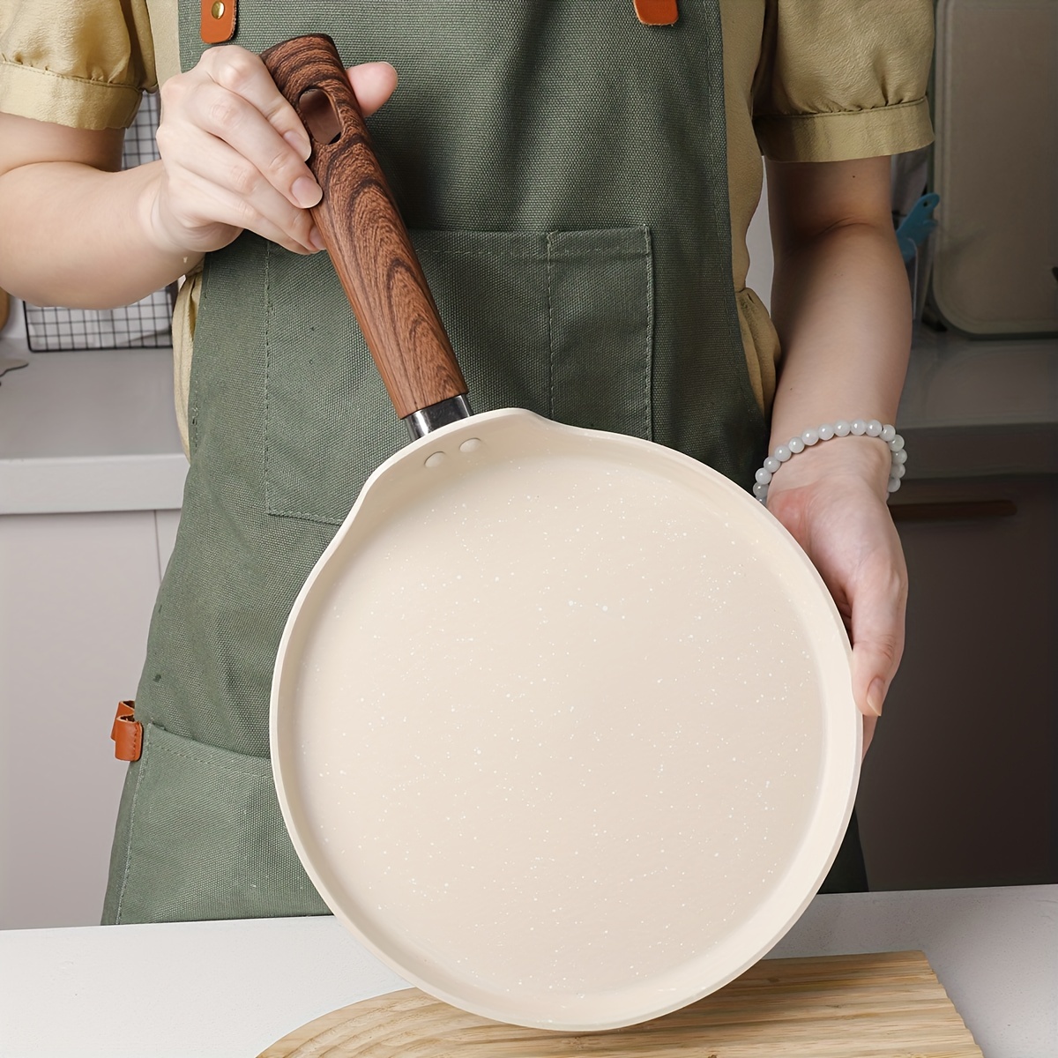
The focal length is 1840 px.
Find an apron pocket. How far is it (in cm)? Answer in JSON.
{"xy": [496, 335], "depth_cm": 83.3}
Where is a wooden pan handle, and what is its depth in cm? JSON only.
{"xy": [366, 232], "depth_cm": 72.9}
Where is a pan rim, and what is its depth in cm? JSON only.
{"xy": [829, 760], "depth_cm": 75.8}
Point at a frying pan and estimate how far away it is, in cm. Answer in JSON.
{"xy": [545, 681], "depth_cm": 74.3}
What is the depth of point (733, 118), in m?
0.873
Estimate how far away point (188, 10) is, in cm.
83.0
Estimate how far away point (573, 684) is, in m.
0.745
